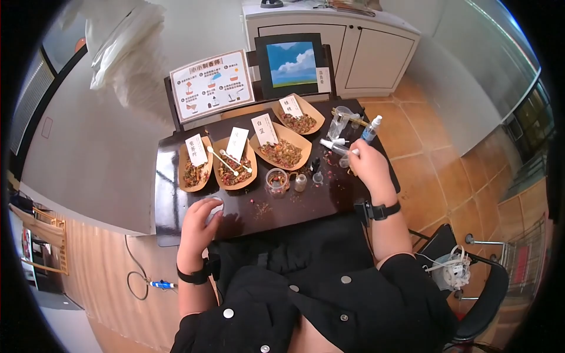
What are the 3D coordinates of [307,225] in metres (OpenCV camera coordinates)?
(0.072, 0.143, 0.526)

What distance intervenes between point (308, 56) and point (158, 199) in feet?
7.022

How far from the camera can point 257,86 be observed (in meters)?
0.593

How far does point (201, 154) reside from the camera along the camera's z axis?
21.00 inches

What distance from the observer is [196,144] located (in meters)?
0.533

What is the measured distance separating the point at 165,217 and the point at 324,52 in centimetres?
218.2

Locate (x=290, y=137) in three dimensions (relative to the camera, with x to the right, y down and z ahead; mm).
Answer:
(22, -121, 545)

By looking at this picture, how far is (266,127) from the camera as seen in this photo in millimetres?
543

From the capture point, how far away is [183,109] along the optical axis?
1.906 feet

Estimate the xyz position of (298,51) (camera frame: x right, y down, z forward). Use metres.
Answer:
(0.056, -0.465, 0.548)

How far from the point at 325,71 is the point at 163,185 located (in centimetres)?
211.4

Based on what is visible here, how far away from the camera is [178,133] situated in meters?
0.623

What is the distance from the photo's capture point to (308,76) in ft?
1.967

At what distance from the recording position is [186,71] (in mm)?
517

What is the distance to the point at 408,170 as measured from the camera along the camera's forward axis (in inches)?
49.37

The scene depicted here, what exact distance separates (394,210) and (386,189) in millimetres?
51

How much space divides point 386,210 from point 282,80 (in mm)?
544

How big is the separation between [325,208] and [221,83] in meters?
0.557
